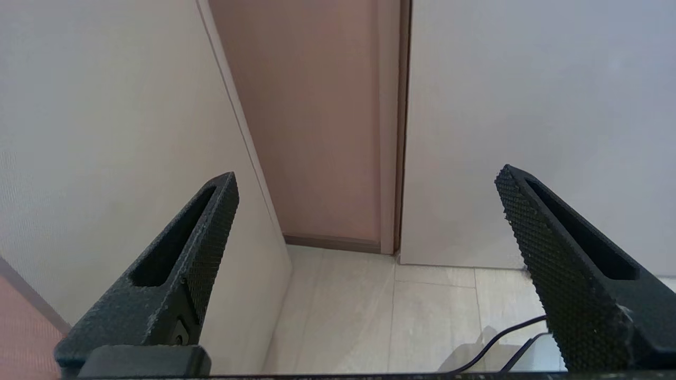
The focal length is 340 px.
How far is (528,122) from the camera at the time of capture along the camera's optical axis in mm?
594

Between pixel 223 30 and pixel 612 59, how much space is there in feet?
2.055

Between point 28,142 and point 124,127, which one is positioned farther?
point 124,127

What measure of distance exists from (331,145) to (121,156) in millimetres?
452

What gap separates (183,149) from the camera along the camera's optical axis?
0.460 meters

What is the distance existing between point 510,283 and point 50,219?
85.7cm

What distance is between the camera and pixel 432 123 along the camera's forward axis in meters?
0.634

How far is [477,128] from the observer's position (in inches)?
24.48

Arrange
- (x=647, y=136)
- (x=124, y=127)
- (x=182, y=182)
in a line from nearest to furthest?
(x=124, y=127) → (x=182, y=182) → (x=647, y=136)

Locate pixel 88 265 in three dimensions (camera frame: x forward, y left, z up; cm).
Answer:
(33.6, 24.4, -6.9)

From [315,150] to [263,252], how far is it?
0.818ft

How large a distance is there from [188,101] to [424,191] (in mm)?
502

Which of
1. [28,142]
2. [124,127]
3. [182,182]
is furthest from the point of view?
[182,182]

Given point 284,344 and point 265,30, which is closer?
point 265,30

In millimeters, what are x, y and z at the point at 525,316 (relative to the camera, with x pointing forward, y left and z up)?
(774, -423, -276)

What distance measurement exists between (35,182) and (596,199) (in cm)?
86.1

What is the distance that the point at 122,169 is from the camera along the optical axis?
1.191 feet

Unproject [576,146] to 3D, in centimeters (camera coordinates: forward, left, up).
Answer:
(60.6, -42.3, 8.6)

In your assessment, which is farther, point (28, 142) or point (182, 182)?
point (182, 182)

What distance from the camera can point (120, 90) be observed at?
1.168 feet

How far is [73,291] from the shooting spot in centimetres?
32.4

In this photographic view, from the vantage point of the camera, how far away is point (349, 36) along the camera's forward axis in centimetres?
58.6

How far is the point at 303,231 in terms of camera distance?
0.974 metres
